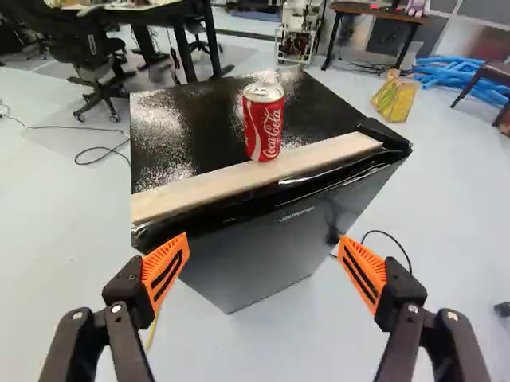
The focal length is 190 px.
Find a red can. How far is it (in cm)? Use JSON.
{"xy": [264, 126], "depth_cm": 26.1}
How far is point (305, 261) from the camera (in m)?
0.68
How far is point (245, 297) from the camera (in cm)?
70.7
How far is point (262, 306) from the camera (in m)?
0.90
